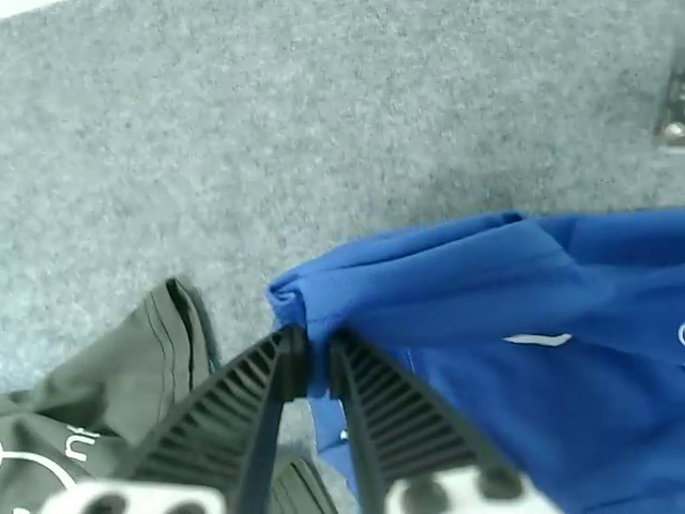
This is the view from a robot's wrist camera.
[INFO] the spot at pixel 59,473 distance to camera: 10.2 inches
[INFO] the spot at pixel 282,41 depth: 13.3 inches
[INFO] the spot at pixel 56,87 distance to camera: 14.2 inches
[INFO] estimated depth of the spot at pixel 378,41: 12.8 inches
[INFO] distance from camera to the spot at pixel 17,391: 11.5 inches
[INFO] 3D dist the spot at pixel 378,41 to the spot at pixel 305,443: 10.2 inches
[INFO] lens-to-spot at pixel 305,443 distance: 10.6 inches
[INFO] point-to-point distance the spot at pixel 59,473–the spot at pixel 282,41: 11.8 inches
